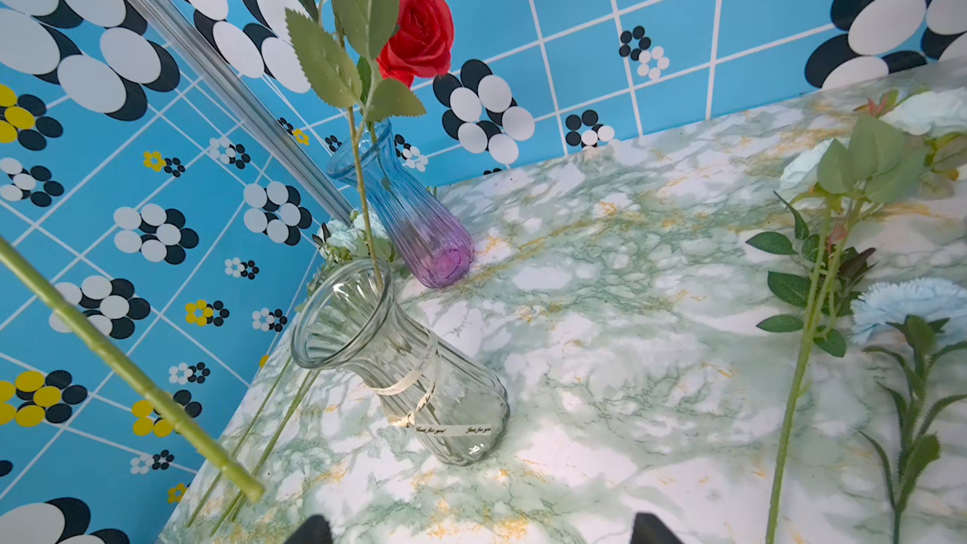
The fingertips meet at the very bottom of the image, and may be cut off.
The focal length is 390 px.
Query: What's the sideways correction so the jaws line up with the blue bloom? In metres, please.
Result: 0.306 m to the right.
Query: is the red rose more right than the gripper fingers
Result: No.
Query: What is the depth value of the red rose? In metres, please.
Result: 0.324 m.
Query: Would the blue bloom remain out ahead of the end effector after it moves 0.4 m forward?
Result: No.
